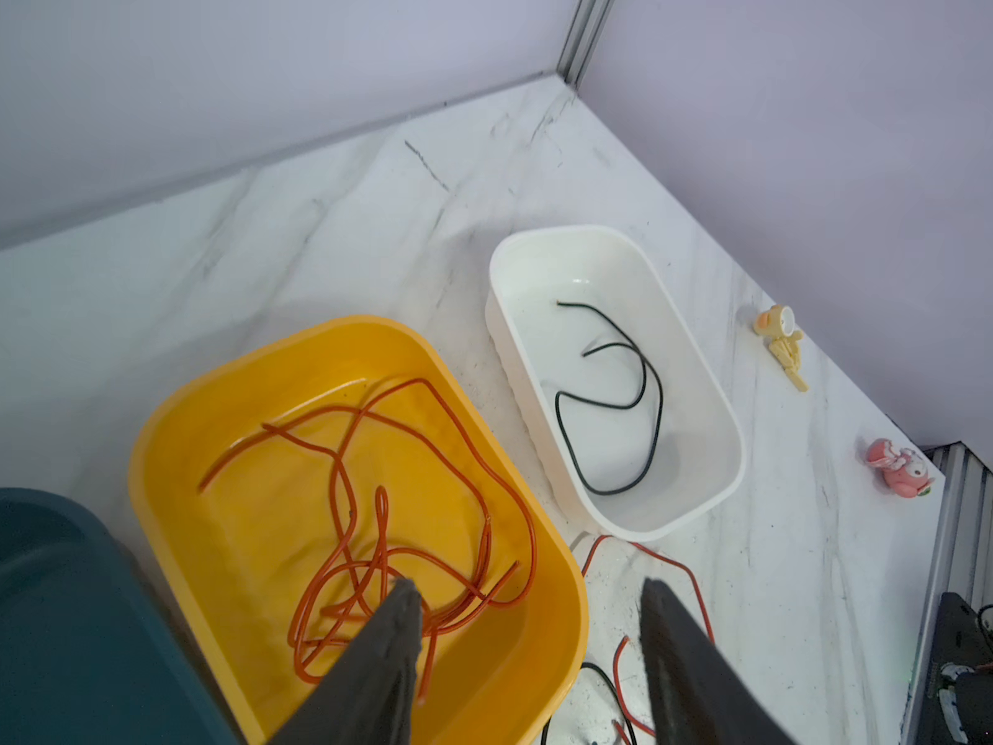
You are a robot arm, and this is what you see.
> Which horizontal side of the white tray at (574, 265) does the robot's hand occupy in the photo?
left
> For moving the yellow bin at (243, 539) to the white tray at (574, 265), state the direction in the image: up or down.
up
> Which sideways direction is toward the yellow bin at (243, 539) for the gripper, left or right?
left
> Which way along the image's horizontal axis does the white tray at (574, 265) need to go to meet the blue bin at (69, 663)? Reply with left or right.
left
> gripper needs to back off from the blue bin at (69, 663) — up or down in the frame?
up
> Would 100mm of travel straight ahead put the fingertips further forward than the white tray at (574, 265)? Write 1 for yes and 0 for no.
0
> If the gripper picked up the white tray at (574, 265), would it bring it closer to the camera or farther from the camera to place it at the yellow bin at (243, 539)?
closer
